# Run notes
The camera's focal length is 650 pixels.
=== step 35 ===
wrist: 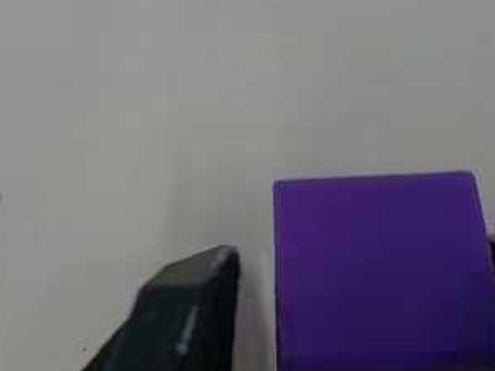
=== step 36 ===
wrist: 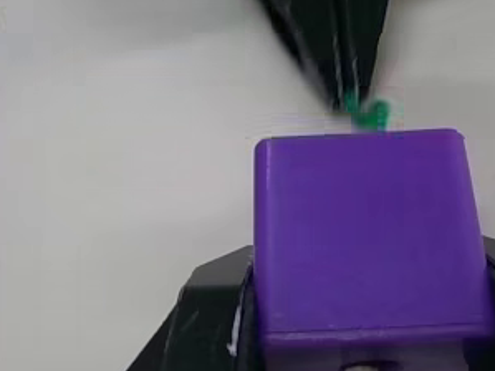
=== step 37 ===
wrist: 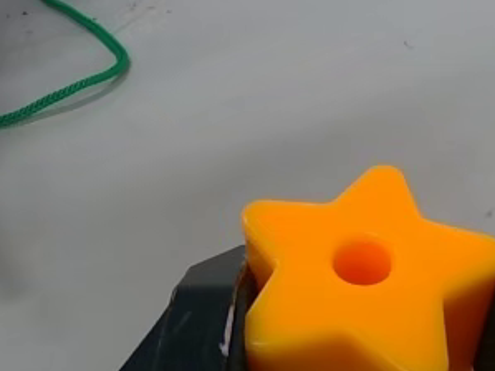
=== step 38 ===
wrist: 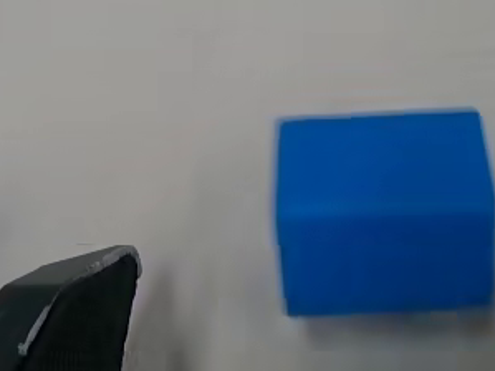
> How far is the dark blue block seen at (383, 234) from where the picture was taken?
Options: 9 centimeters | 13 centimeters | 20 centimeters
9 centimeters
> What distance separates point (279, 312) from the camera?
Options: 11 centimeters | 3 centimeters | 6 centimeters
11 centimeters
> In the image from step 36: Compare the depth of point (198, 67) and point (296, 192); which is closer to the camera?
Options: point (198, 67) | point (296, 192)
point (296, 192)
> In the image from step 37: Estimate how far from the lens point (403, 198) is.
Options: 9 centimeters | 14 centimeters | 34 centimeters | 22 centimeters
9 centimeters
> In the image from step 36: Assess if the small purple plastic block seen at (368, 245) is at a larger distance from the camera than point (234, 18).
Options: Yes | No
No
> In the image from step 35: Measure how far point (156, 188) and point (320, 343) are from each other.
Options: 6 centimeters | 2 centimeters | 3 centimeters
6 centimeters
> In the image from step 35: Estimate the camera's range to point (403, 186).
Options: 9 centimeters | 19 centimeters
9 centimeters
